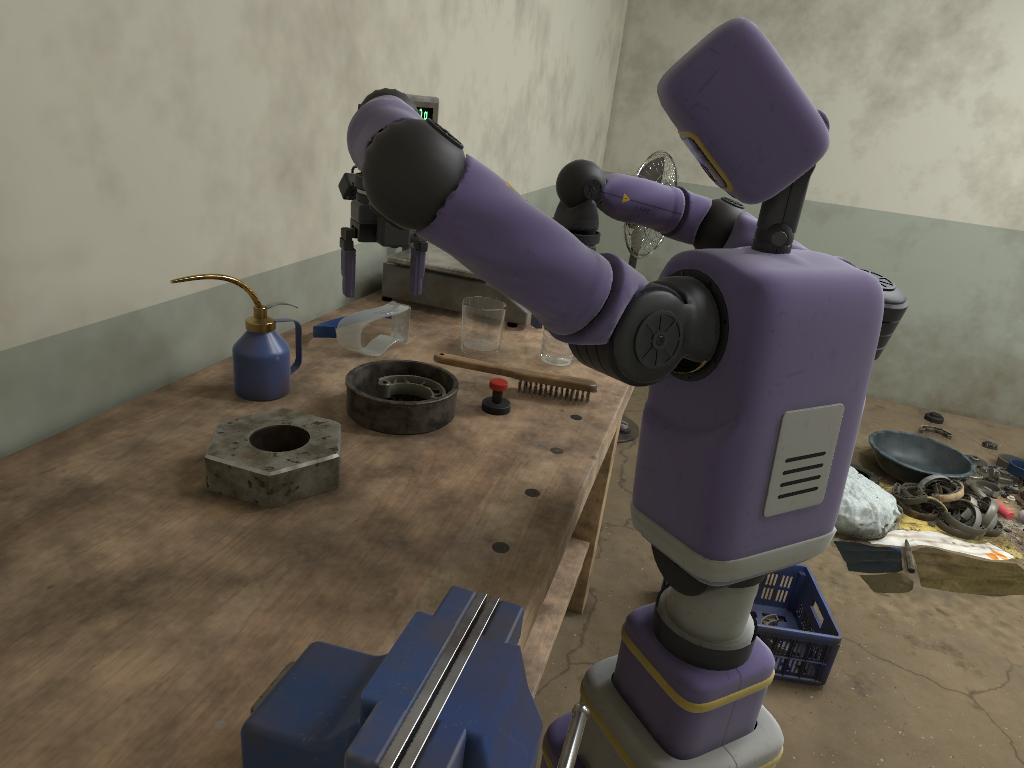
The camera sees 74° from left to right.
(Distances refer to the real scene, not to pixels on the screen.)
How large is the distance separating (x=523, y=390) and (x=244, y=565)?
0.550 meters

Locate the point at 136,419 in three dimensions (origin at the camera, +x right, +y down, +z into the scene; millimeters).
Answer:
(-485, 46, 879)

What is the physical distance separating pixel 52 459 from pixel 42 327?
152mm

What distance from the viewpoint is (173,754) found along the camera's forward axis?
46.1 centimetres

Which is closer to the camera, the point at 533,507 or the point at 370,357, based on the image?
the point at 533,507

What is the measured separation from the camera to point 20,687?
49.6 centimetres

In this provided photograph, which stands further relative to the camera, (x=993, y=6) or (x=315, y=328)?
(x=993, y=6)

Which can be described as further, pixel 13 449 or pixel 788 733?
pixel 788 733

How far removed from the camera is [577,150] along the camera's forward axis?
3.177m

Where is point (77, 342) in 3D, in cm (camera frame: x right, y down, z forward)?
(-53.1, -5.1, 83.0)

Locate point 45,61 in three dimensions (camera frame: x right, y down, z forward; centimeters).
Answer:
(-49.3, -34.1, 71.9)

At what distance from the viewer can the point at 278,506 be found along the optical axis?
0.736 m

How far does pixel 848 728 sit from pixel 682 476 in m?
1.383

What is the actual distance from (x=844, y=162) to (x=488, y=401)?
3.229 metres

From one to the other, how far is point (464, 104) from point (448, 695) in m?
1.693

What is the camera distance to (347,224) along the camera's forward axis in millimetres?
1369

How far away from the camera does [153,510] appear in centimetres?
70.7

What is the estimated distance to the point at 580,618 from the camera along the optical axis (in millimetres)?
1907

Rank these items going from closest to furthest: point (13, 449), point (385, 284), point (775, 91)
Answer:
point (775, 91), point (13, 449), point (385, 284)

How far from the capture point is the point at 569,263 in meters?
0.554

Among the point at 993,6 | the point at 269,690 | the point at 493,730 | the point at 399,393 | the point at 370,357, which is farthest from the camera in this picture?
the point at 993,6

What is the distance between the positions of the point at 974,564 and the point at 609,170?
258.6 centimetres

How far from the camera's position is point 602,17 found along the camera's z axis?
3076mm
